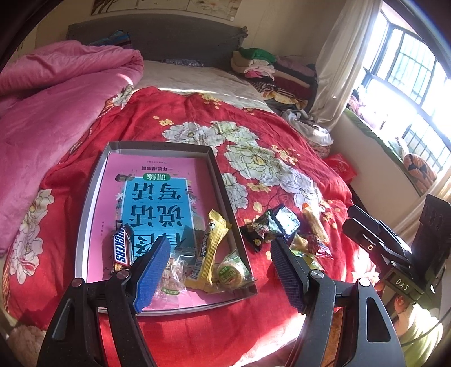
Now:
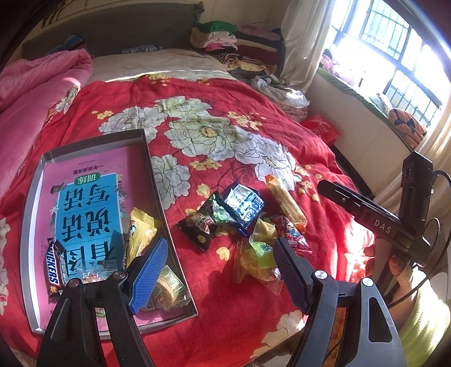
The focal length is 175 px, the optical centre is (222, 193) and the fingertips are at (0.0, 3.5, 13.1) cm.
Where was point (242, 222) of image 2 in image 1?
[285, 235]
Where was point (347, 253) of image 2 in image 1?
[353, 272]
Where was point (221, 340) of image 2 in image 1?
[264, 322]
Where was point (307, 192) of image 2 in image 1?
[328, 221]
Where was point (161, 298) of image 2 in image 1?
[232, 280]
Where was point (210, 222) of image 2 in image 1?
[267, 230]
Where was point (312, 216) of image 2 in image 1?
[331, 239]
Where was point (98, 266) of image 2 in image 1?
[176, 251]
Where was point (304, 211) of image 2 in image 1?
[326, 234]
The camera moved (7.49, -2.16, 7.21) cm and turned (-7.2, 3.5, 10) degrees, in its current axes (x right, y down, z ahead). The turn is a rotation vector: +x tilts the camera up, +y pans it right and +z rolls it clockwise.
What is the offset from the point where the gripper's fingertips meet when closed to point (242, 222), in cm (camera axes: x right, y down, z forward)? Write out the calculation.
In image 1: (285, 235)
Lens distortion: too large to triangulate
Estimated depth ≈ 22.9 cm
Right of the camera = (x - centre x) * depth / focal length = (242 - 222) * 22.9 / 175 = 2.6 cm
Down from the camera = (y - centre y) * depth / focal length = (222 - 193) * 22.9 / 175 = 3.8 cm
From the fingertips = (right, down, depth) - fingertips = (2.6, 3.8, 22.9) - (0.0, 3.5, 13.1) = (2.6, 0.3, 9.8) cm
If I closed now, would that point be between the fingertips? no
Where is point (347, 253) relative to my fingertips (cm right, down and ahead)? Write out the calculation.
In image 1: (353, 272)
Lens distortion: too large to triangulate
Estimated depth ≈ 24.1 cm
Right of the camera ≈ 22.6 cm
Down from the camera ≈ 10.9 cm
From the fingertips = (right, down, depth) - fingertips = (22.6, 10.9, 24.1) - (0.0, 3.5, 13.1) = (22.6, 7.4, 11.0) cm
If I closed now, would that point be between the fingertips? no
